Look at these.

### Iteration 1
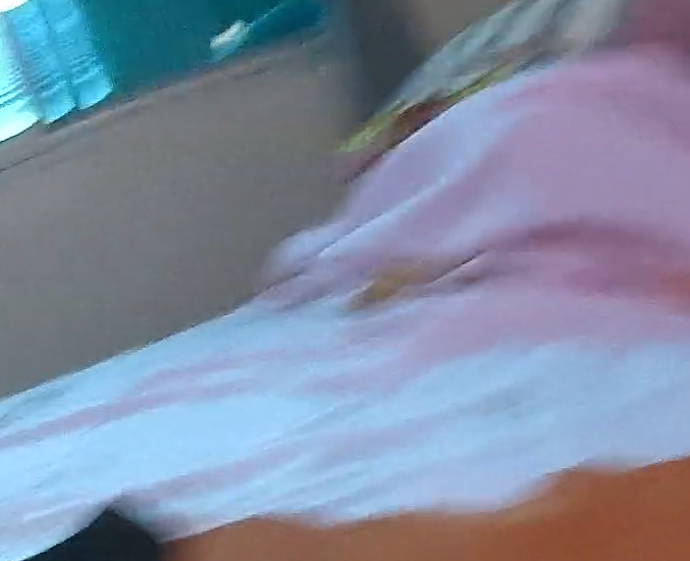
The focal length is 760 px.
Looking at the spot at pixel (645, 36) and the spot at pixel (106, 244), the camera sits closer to the spot at pixel (645, 36).
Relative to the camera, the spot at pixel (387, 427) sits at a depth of 50.1 centimetres.
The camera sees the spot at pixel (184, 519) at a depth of 46.0 centimetres.

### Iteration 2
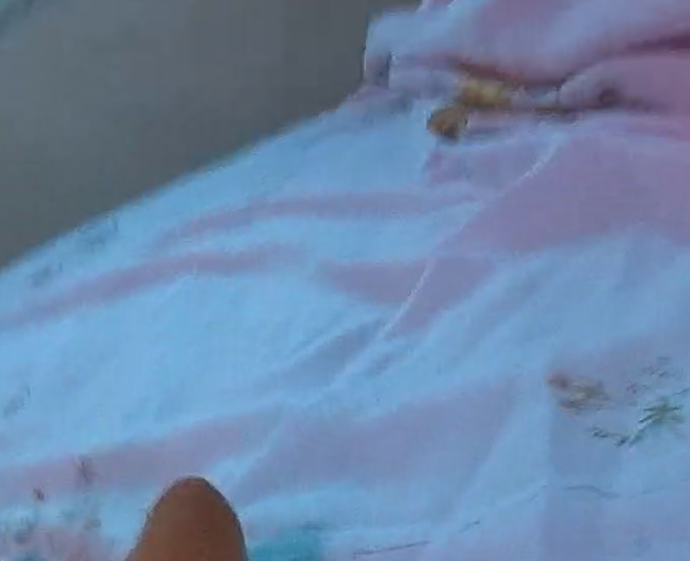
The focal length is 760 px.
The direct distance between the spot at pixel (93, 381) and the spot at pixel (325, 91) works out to 115.7 centimetres.
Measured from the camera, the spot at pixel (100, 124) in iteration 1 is 169.7 centimetres away.
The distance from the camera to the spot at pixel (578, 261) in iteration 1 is 59.1 centimetres.
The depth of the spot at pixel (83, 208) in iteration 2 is 162.1 centimetres.
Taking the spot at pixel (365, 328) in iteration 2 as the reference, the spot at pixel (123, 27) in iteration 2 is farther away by 113.0 centimetres.
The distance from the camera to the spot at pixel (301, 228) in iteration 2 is 51.4 centimetres.
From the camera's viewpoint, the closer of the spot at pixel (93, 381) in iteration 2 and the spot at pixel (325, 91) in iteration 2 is the spot at pixel (93, 381) in iteration 2.
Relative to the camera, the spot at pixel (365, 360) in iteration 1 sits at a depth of 65.6 centimetres.
